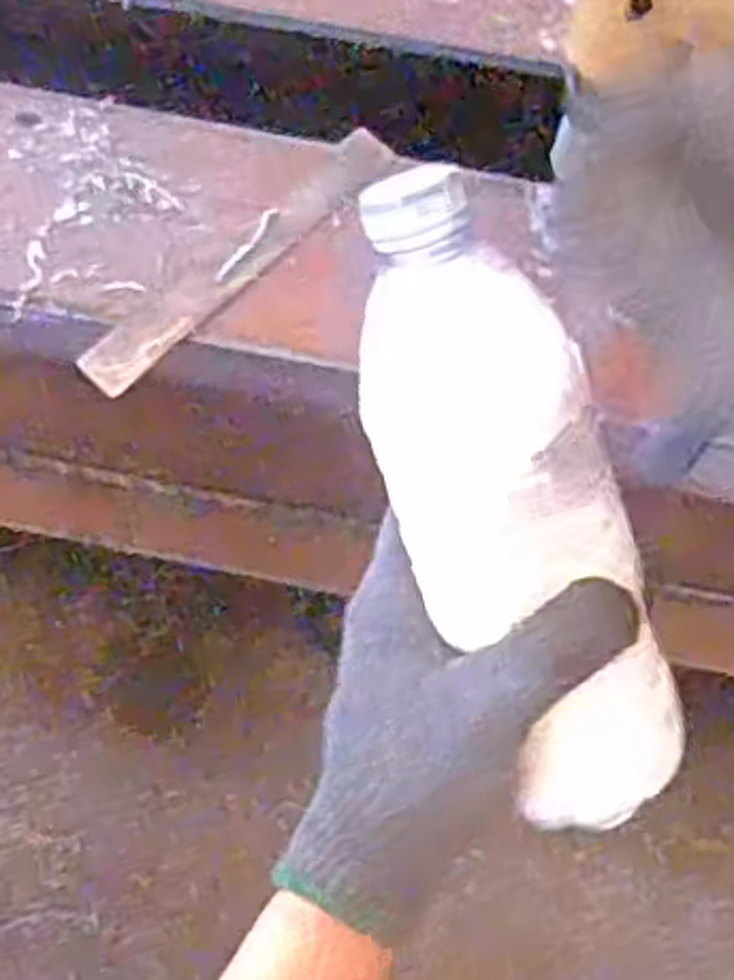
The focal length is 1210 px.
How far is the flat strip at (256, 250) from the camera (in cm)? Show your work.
Edge pixels: (89, 384), (386, 144)
Actual span: about 21.7 cm
Span in pixels = sqrt((386 - 89)^2 + (384 - 144)^2) = 382 px
Depth = focal length * actual span / span in pixels = 1210 * 21.7 / 382 = 68.7 cm
